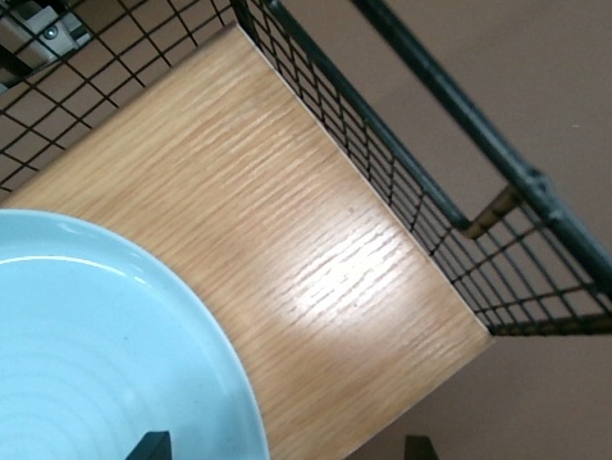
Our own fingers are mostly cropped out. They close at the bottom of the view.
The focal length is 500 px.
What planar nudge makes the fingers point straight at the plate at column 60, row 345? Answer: Left 83 millimetres, then up 33 millimetres.
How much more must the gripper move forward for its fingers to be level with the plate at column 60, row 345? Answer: Approx. 16 millimetres.
